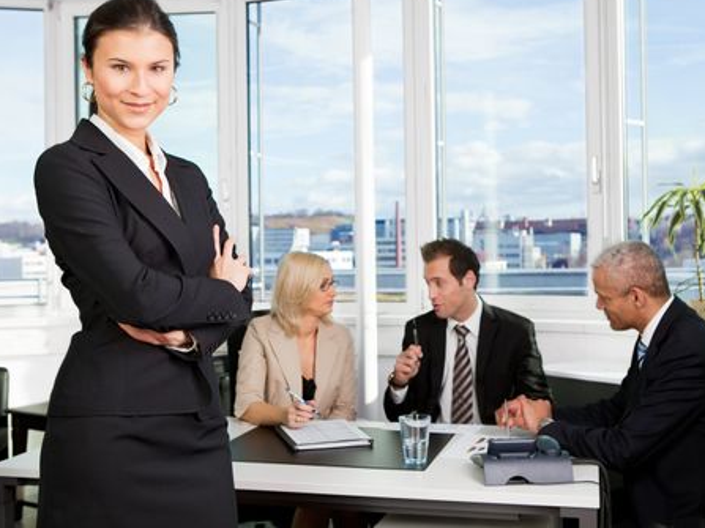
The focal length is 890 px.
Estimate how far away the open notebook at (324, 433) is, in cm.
244.7
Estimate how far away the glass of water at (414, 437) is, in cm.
218.0
